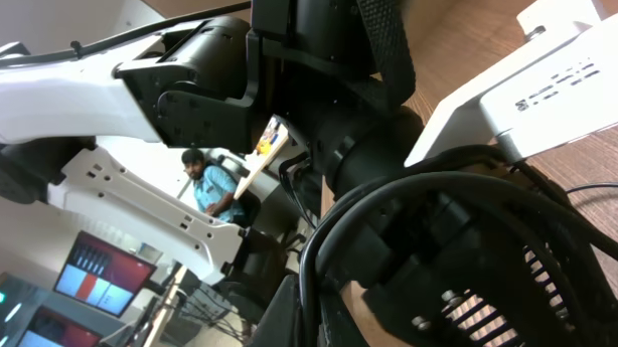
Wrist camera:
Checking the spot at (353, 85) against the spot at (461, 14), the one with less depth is the spot at (353, 85).
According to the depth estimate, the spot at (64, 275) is 152.5 centimeters from the camera.
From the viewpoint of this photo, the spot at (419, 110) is 56.6 centimeters away.
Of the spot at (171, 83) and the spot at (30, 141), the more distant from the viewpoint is the spot at (30, 141).
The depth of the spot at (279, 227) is 281.2 centimeters.
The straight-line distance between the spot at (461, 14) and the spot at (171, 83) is 65.5 centimeters.
